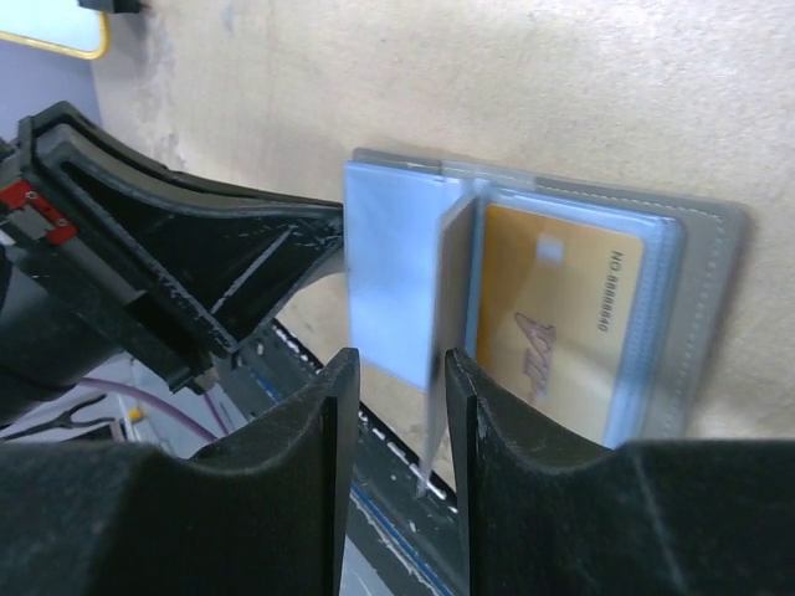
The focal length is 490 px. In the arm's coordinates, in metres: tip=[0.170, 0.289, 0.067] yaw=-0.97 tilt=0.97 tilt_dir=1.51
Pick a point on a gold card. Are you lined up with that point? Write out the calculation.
Gold card: at (559, 282)
Where the gripper would land if lowered vertically: (501, 317)
Offset right in the picture ≈ 0.022 m
Offset up in the picture ≈ 0.019 m
Picture right, in the arm's axes = (cos(yaw), sin(yaw)) = (cos(-0.97), sin(-0.97)) = (0.565, -0.825)
Picture up, in the arm's axes = (-sin(yaw), cos(yaw)) = (0.825, 0.565)
Move = offset right × picture right + offset up × picture up = 0.022 × (0.565, -0.825) + 0.019 × (0.825, 0.565) = (0.028, -0.007) m
New position = tip + move = (0.170, 0.289) + (0.028, -0.007) = (0.198, 0.282) m
Distance to move = √(0.028² + (-0.007)²) = 0.029 m
Lined up (within 0.02 m)? 0.029 ≥ 0.02, so no
